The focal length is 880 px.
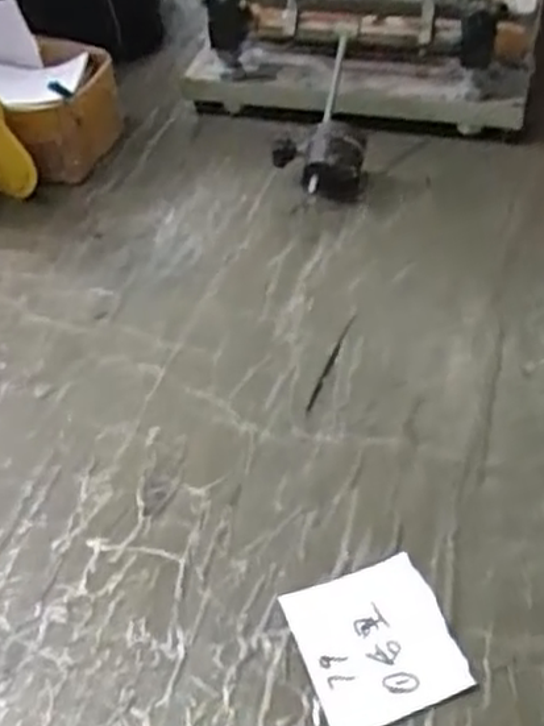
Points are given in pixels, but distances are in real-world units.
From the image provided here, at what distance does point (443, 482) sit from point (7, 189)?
0.529m

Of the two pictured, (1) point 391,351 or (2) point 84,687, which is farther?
(1) point 391,351

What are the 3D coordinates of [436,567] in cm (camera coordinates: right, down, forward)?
(10.1, 12.4, 54.3)

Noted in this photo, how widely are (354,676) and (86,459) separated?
0.241 metres

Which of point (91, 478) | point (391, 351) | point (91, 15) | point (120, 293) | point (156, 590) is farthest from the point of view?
point (91, 15)

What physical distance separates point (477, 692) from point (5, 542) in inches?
12.01

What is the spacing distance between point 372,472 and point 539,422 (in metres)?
0.126

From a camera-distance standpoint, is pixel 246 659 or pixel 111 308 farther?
pixel 111 308

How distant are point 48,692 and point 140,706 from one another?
54mm

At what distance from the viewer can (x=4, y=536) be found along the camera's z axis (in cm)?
58.8

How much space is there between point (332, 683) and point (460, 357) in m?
0.272

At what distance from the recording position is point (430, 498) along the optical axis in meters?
0.582

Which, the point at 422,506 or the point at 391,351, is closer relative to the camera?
the point at 422,506

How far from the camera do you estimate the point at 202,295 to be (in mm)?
755

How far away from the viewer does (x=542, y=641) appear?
1.660 ft

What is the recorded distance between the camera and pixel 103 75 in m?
0.877

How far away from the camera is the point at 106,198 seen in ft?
2.805

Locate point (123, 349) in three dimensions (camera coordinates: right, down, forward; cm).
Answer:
(-11.7, -1.1, 70.3)

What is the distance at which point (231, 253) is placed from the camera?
0.784 metres

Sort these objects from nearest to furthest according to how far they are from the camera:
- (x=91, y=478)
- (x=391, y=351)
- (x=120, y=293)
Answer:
(x=91, y=478), (x=391, y=351), (x=120, y=293)

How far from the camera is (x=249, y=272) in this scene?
0.762 meters

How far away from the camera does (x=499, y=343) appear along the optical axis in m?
0.675

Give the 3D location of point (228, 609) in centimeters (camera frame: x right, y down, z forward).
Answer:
(-2.5, 14.6, 54.0)
